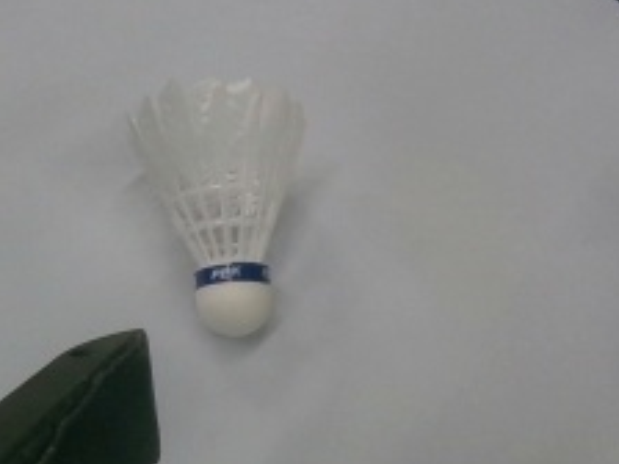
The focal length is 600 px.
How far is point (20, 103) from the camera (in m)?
0.231
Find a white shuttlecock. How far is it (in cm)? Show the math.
Location: (219, 131)
Endpoints: (216, 81), (216, 332)
Size in pixels = 332 - 81 = 251 px
Real size ≈ 8.1 cm
Distance = focal length * real size / size in pixels = 600 * 8.1 / 251 = 19.4 cm
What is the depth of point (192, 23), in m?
0.276
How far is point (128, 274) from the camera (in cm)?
21.4
